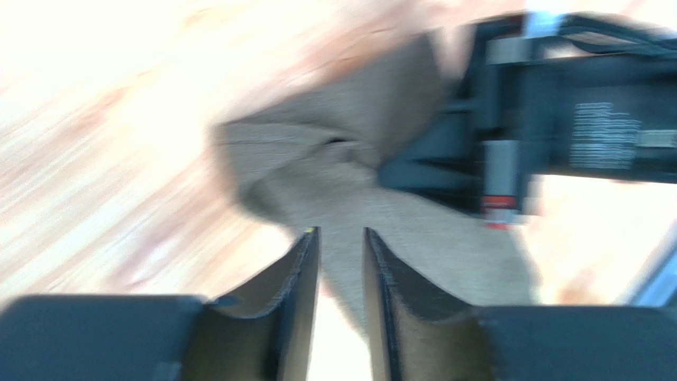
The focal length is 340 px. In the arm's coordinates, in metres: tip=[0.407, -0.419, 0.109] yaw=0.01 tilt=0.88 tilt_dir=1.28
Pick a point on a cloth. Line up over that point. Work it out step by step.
Cloth: pixel (304, 151)
Spot straight below the gripper: (297, 214)
Gap right in the picture ≈ 0.003 m
Gap up in the picture ≈ 0.043 m
Picture right, in the arm's axes = (cos(yaw), sin(yaw)) = (cos(0.01), sin(0.01)) = (1.000, 0.010)
Picture up, in the arm's axes = (-sin(yaw), cos(yaw)) = (-0.010, 1.000)
Move = gap right × picture right + gap up × picture up = 0.003 × (1.000, 0.010) + 0.043 × (-0.010, 1.000) = (0.003, 0.043) m
New position = tip + move = (0.407, -0.419) + (0.003, 0.043) = (0.410, -0.376) m
Distance to move = √(0.003² + 0.043²) = 0.043 m
Lined up to begin with (within 0.02 m)? 0.043 ≥ 0.02, so no
